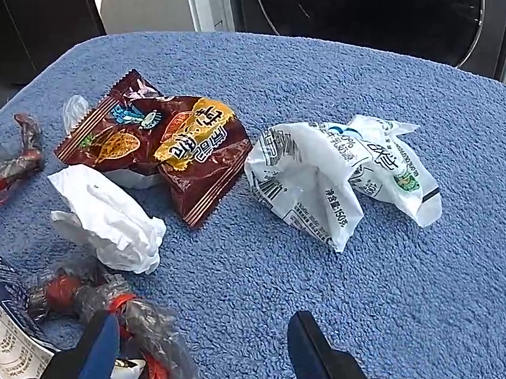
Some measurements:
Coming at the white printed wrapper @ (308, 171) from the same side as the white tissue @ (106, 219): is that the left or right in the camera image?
left
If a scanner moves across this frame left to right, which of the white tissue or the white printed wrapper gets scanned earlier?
the white tissue
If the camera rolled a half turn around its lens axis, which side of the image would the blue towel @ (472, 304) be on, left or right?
left
